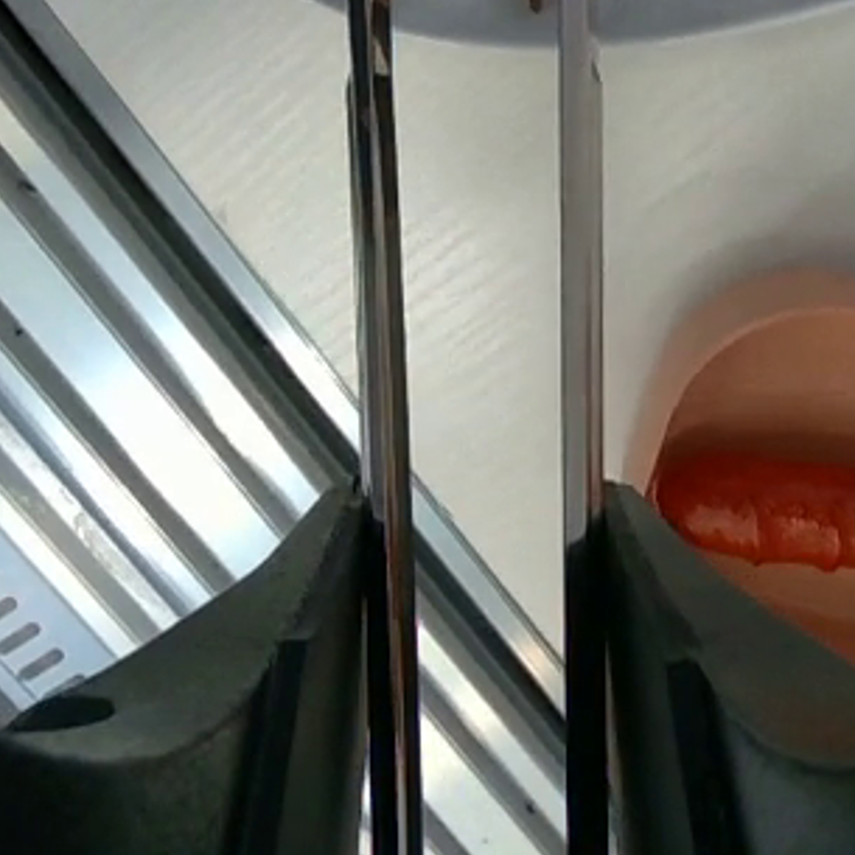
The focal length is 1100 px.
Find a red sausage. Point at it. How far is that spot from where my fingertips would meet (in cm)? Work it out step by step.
Where the fingertips would meet: at (485, 505), depth ~ 14.9 cm
Red sausage: at (752, 505), depth ~ 27.2 cm
Forward = object depth - fingertip depth = 27.2 - 14.9 = 12.3 cm
Right of the fingertips ~ 6.5 cm
Down from the fingertips ~ 1.6 cm
Distance = sqrt(forward**2 + right**2 + down**2) = sqrt(12.3**2 + 6.5**2 + 1.6**2) = 14.0 cm
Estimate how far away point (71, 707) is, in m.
0.074
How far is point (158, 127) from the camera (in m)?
0.282
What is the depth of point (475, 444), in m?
0.306
